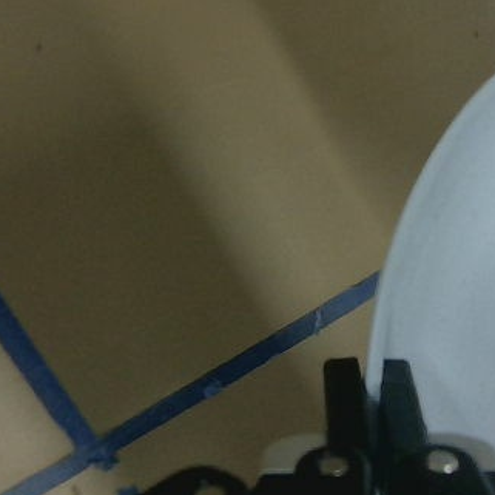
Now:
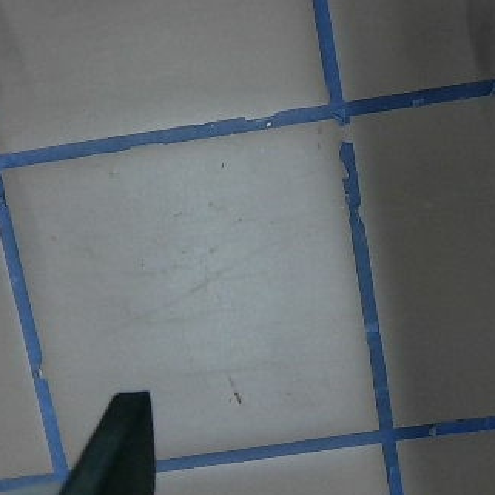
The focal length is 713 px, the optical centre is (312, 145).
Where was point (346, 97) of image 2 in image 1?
[99, 431]
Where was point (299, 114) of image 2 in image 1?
[32, 485]
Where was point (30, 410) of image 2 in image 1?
out of view
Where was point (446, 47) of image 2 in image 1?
[223, 298]
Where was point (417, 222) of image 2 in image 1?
out of view
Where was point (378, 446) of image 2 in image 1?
out of view
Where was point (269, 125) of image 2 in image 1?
out of view
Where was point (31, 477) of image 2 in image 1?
out of view
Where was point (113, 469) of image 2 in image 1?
on the gripper
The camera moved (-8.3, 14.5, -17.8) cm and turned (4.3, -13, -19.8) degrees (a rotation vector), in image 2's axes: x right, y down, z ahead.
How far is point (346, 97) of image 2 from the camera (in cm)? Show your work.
Match in image 1: (99, 431)
Lens distortion: small
With the camera's turn undone = (99, 431) rotated by (-4.3, 13, 19.8) degrees = (170, 416)
Disparity in y = 416 - 97 = 319 px
Pixels from centre = 416 - 145 = 271 px
Depth = (focal length * move down - pixels from centre * move ahead) / disparity = (713 * 14.5 - 271 * (-17.8)) / 319 = (10338.5 - (-4823.8)) / 319 = 15162.3 / 319 = 47.5 cm
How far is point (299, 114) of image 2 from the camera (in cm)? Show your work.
Match in image 1: (32, 485)
Lens distortion: small
With the camera's turn undone = (32, 485) rotated by (-4.3, 13, 19.8) degrees = (97, 438)
Disparity in y = 438 - 114 = 324 px
Pixels from centre = 438 - 145 = 293 px
Depth = (focal length * move down - pixels from centre * move ahead) / disparity = (713 * 14.5 - 293 * (-17.8)) / 324 = (10338.5 - (-5215.4)) / 324 = 15553.9 / 324 = 48.0 cm
